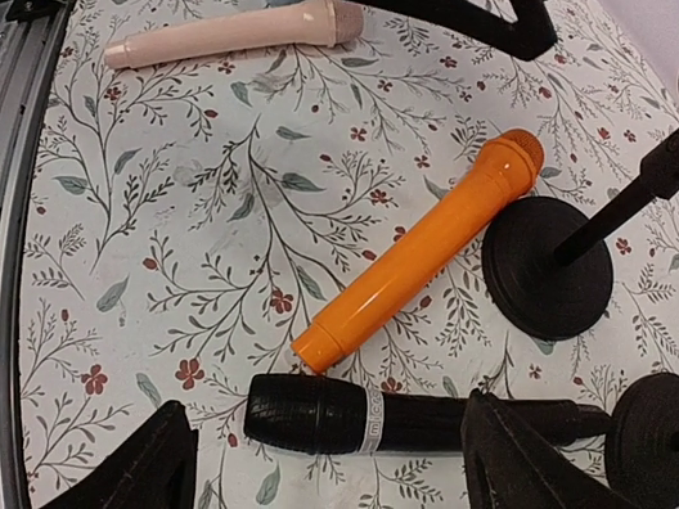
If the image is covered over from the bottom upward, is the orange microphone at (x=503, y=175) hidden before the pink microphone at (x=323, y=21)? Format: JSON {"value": "yes"}
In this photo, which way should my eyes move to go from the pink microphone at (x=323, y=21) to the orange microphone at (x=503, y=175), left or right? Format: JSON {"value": "right"}
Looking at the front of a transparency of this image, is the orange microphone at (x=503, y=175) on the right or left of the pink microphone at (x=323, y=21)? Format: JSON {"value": "right"}
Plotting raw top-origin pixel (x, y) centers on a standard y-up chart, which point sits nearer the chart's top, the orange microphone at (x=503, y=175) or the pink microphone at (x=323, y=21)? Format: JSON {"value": "the orange microphone"}
